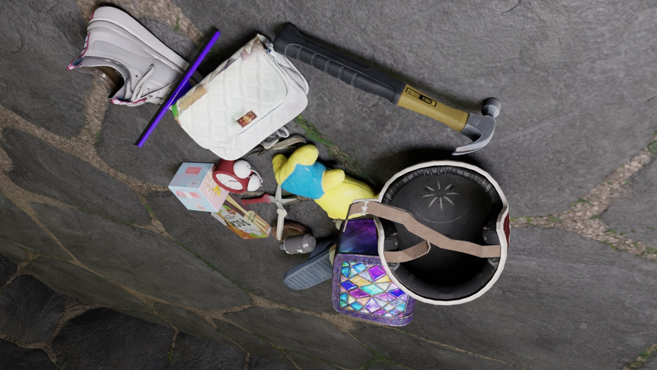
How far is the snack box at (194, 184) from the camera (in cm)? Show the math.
Edges: (171, 191), (228, 191)
Actual size across the view ≈ 13.5 cm
Size in the image = 228 - 171 = 57 px
Focal length ≈ 470 px
Distance = focal length · actual size / size in the image = 470 · 13.5 / 57 = 111.3 cm
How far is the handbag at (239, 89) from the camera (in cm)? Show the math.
Edges: (195, 142), (291, 62)
Actual size across the view ≈ 19.8 cm
Size in the image = √((291 - 195)² + (142 - 62)²) = 125 px
Distance = focal length · actual size / size in the image = 470 · 19.8 / 125 = 74.4 cm
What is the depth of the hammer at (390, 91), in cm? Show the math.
Edges: (274, 47), (495, 127)
Actual size across the view ≈ 33.2 cm
Size in the image = √((495 - 274)² + (127 - 47)²) = 235 px
Distance = focal length · actual size / size in the image = 470 · 33.2 / 235 = 66.4 cm
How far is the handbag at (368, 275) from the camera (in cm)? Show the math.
Edges: (371, 217), (372, 321)
Actual size across the view ≈ 21.8 cm
Size in the image = √((372 - 371)² + (321 - 217)²) = 104 px
Distance = focal length · actual size / size in the image = 470 · 21.8 / 104 = 98.5 cm
